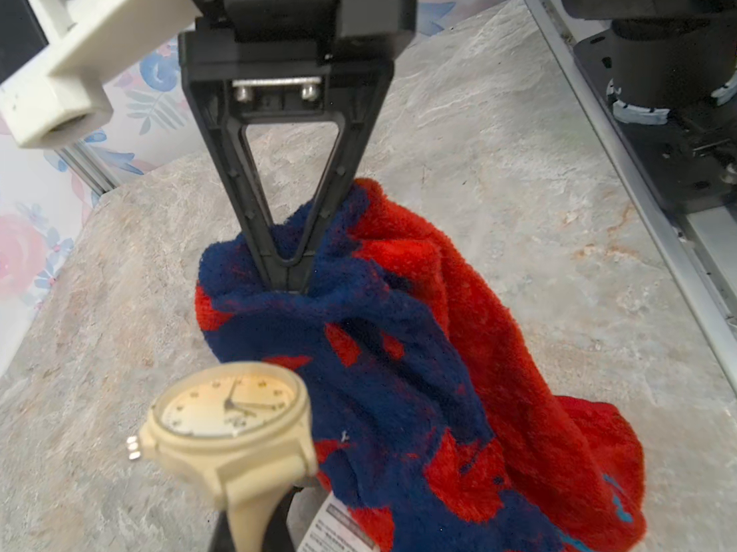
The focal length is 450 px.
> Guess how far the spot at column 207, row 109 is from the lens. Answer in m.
0.135 m
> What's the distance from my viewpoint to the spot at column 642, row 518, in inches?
8.7 in
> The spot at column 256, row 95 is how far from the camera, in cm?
13.7 cm
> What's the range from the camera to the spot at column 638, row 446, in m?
0.237 m
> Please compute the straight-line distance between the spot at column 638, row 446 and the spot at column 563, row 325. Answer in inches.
3.2 in
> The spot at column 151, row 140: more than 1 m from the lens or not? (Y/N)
N
